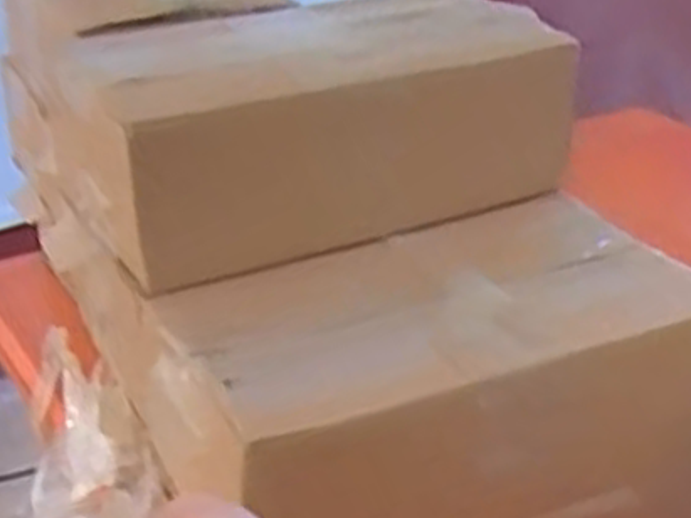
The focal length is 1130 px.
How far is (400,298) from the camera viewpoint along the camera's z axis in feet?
1.440

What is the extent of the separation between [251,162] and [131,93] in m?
0.052

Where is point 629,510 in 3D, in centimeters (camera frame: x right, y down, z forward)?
(11.2, 9.9, 44.8)

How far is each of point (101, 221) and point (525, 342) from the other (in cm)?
17.5

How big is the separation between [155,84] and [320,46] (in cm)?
7.3

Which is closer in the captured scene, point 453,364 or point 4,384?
point 453,364

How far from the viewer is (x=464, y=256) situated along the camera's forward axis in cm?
47.0

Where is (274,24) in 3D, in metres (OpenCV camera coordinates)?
(-0.031, -0.105, 0.505)

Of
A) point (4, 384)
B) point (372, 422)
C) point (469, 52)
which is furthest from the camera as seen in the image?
point (4, 384)

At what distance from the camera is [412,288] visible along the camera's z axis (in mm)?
445

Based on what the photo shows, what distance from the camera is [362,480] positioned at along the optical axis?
381 millimetres

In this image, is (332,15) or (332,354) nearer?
(332,354)

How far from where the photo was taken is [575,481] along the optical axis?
0.430 metres

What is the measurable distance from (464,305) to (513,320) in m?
0.020

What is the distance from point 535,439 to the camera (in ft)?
1.355

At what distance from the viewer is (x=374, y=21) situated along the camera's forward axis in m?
0.499

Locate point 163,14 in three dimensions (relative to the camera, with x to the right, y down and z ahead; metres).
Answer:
(-0.084, -0.113, 0.521)

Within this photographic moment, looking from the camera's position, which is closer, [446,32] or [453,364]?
[453,364]

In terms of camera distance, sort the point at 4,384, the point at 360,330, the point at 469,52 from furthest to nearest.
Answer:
1. the point at 4,384
2. the point at 469,52
3. the point at 360,330

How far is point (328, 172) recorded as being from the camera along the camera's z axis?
449 millimetres

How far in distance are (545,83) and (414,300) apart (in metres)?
0.116

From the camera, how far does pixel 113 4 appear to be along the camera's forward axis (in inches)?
20.84

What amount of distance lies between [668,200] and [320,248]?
0.581 metres
